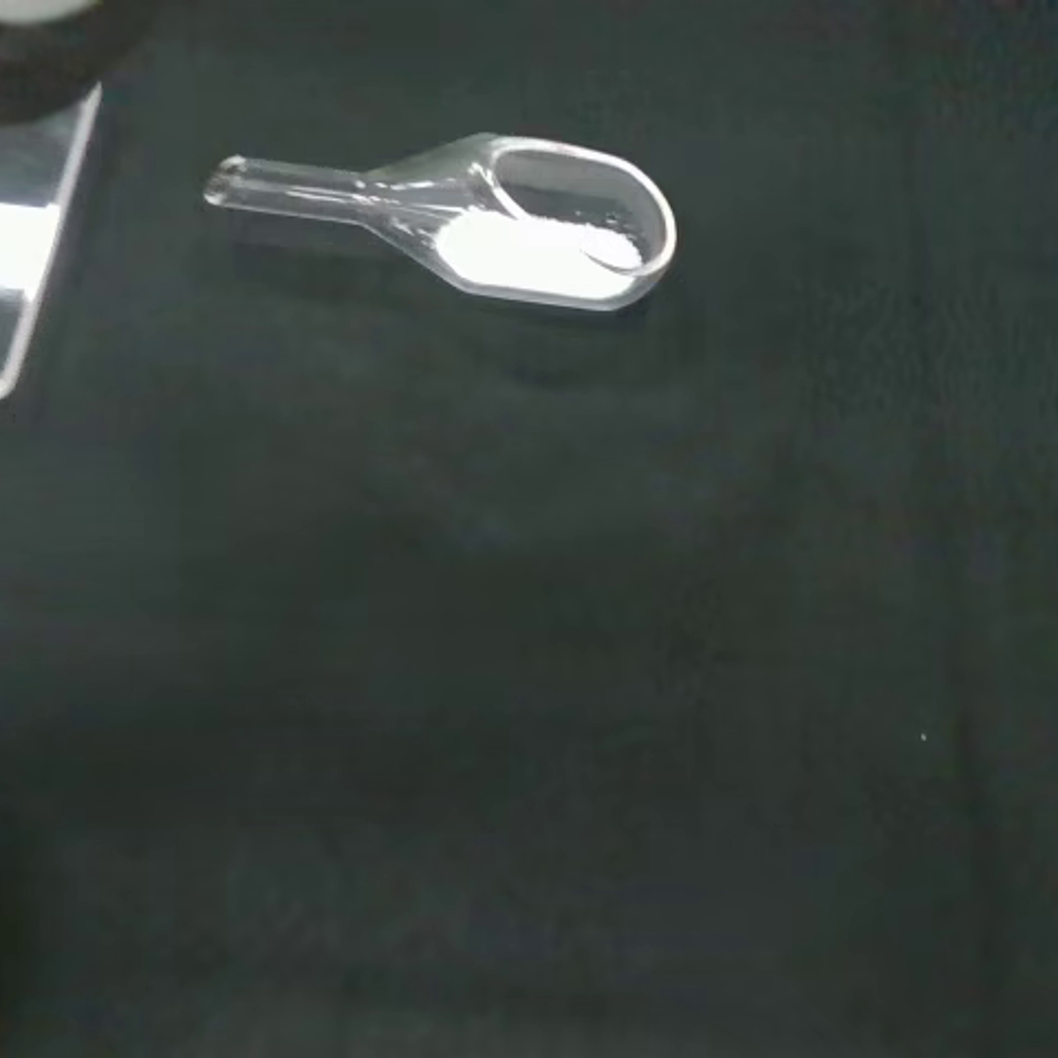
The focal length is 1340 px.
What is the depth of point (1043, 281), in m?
0.328
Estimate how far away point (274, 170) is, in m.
0.326
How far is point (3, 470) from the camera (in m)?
0.287
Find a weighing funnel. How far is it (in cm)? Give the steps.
Location: (512, 219)
Edges: (212, 175), (675, 241)
Apparent size = √((675 - 212)² + (241 - 175)²) = 468 px
Real size ≈ 11.2 cm
Distance = focal length × real size / apparent size = 1340 × 11.2 / 468 = 32.1 cm
